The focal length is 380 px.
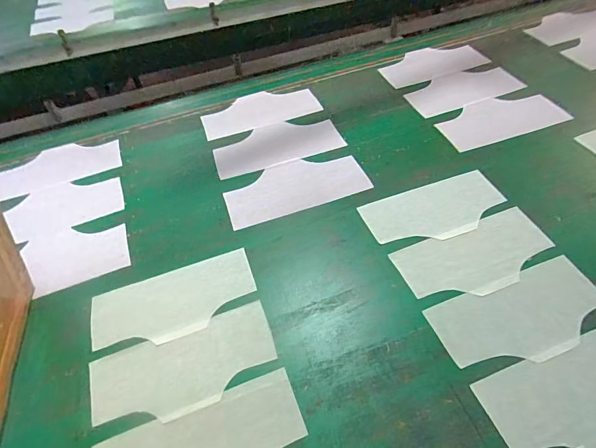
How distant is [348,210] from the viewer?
76.9 centimetres

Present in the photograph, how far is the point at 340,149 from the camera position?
2.946ft

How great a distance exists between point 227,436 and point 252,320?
6.93 inches

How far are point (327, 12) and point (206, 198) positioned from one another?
3.335 feet

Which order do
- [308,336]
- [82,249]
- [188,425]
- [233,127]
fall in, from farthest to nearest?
[233,127]
[82,249]
[308,336]
[188,425]

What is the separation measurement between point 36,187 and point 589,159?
4.126 ft

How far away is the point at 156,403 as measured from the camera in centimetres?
55.9

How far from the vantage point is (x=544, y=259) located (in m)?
0.660

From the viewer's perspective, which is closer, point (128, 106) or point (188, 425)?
point (188, 425)

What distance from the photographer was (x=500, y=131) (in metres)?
0.897

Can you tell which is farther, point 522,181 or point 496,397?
point 522,181

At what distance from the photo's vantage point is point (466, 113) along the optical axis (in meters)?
0.967

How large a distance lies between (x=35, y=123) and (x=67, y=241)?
0.481 meters

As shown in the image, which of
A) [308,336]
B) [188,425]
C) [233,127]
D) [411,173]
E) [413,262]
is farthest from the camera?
[233,127]

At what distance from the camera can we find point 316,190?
801mm

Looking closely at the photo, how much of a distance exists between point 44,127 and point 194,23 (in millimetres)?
768

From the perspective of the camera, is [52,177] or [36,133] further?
[36,133]

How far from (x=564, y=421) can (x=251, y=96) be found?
3.224 feet

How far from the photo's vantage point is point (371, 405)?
535 mm

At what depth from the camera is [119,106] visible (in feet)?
3.578

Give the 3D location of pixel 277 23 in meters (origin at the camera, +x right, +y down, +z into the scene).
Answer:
(-0.084, -0.800, 1.500)

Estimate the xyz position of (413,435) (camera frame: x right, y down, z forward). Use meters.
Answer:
(0.157, 0.286, 0.509)

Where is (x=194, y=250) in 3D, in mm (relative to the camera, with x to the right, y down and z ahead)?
(-205, 53, 741)
